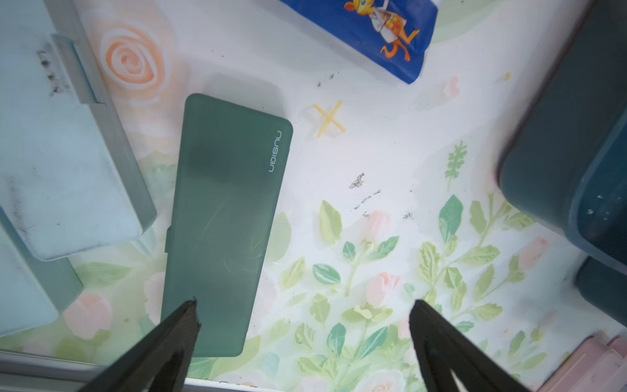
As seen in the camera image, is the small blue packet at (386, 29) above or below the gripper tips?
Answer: Above
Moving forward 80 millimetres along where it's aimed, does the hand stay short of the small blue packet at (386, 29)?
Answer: Yes
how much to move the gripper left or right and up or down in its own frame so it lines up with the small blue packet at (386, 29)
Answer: Right 5.3 centimetres / up 11.1 centimetres
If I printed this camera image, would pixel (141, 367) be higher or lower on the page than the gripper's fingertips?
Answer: Lower
